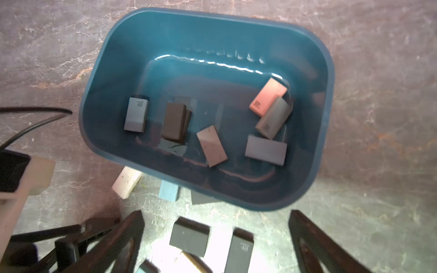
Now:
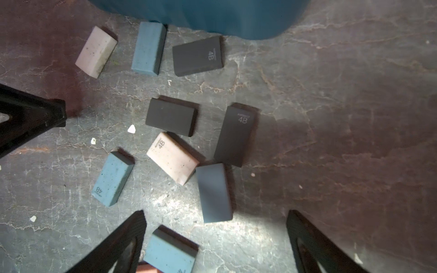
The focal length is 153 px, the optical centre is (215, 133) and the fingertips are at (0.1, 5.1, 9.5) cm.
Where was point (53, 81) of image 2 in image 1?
[89, 195]
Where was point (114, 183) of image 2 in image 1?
out of view
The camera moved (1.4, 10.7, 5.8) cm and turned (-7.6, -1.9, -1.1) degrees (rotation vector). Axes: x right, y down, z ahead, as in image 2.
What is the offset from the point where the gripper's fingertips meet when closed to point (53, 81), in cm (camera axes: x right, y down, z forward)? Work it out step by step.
Match in image 1: (89, 195)
Lens distortion: small, but non-square pixels can throw off triangulation
Depth ≈ 18.0 cm
Right of the camera ≈ -19.1 cm
Down from the camera ≈ -5.8 cm
From the fingertips = (right, down, depth) − fingertips = (-19.1, -5.8, 18.0) − (0.1, 5.1, 9.5) = (-19.2, -10.9, 8.5) cm
Would closing now pinch that exact spot? no
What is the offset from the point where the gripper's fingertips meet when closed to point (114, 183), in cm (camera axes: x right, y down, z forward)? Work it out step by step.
Match in image 1: out of view, so can't triangulate
Depth ≈ 14.8 cm
Right of the camera ≈ -9.8 cm
Down from the camera ≈ 4.4 cm
From the fingertips = (right, down, depth) − fingertips = (-9.8, 4.4, 14.8) − (0.1, 5.1, 9.5) = (-9.9, -0.7, 5.3) cm
Would closing now pinch that exact spot? no
